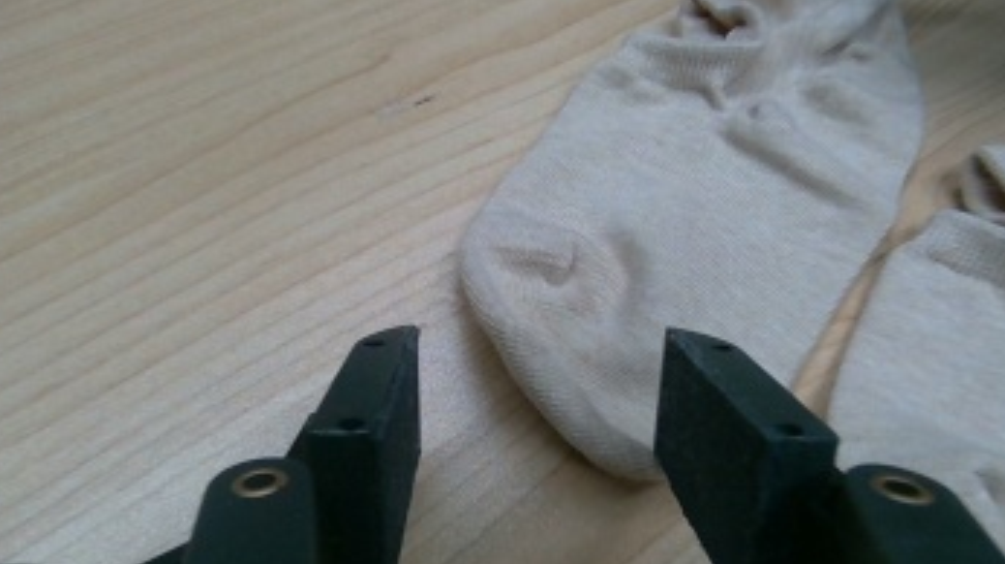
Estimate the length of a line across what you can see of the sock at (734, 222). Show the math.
Real size: about 8.3 cm
Endpoints: (573, 96), (834, 301)
Size in the image = sqrt((834 - 573)^2 + (301 - 96)^2) = 332 px
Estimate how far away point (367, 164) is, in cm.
15.5
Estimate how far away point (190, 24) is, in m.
0.18
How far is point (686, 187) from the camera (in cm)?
14.7
